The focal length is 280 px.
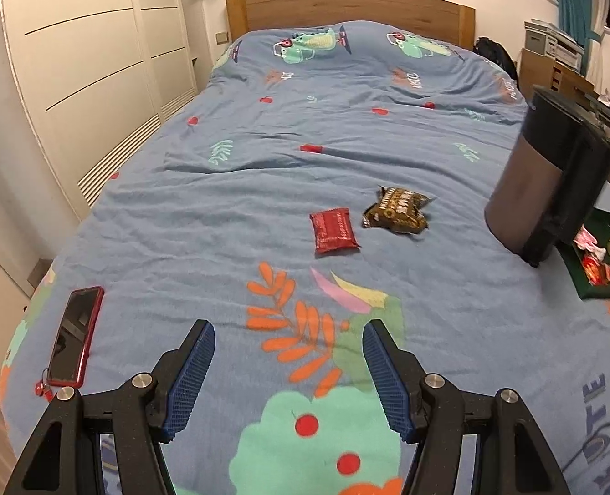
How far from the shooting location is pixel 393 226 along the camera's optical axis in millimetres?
357

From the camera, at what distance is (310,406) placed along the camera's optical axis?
222 mm

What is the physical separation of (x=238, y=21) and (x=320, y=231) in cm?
172.6

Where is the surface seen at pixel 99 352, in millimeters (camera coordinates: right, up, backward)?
(-252, -131, -261)

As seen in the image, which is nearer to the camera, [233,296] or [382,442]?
[382,442]

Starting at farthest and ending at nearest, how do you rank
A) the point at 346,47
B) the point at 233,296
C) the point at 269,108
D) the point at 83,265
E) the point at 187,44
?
1. the point at 187,44
2. the point at 346,47
3. the point at 269,108
4. the point at 83,265
5. the point at 233,296

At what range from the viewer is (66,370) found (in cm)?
23.6

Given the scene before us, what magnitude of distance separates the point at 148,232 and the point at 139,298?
0.126 meters

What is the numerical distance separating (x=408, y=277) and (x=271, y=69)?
1132 millimetres

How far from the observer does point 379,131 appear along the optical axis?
566mm

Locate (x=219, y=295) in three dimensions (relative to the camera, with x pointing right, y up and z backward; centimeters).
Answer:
(-9.7, -5.5, -30.6)

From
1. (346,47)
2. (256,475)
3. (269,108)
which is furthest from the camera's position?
(346,47)

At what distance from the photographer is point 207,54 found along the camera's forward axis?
4.937 feet

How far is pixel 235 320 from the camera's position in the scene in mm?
284

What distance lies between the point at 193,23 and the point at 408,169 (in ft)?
5.990

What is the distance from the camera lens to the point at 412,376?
7.9cm

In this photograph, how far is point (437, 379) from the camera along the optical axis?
0.075m

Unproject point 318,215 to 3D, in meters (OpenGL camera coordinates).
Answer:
(0.019, 0.043, -0.379)

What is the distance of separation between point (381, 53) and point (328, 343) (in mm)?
1196

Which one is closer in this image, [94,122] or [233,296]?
[233,296]

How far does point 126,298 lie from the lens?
1.035 ft

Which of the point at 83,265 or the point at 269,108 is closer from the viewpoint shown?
the point at 83,265

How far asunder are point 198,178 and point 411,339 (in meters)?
0.426
